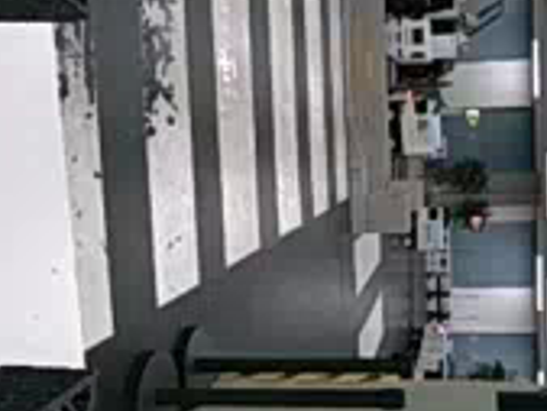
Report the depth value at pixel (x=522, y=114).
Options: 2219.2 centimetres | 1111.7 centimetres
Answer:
1111.7 centimetres
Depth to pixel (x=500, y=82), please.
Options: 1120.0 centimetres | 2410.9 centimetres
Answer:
1120.0 centimetres
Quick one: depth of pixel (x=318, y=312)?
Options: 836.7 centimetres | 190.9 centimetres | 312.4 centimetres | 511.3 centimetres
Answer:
511.3 centimetres
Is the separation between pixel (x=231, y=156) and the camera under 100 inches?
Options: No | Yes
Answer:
No
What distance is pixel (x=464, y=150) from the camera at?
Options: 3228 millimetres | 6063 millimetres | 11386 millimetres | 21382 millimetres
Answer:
11386 millimetres
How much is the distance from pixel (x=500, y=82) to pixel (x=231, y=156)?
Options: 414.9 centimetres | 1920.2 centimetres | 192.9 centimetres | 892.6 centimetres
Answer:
892.6 centimetres
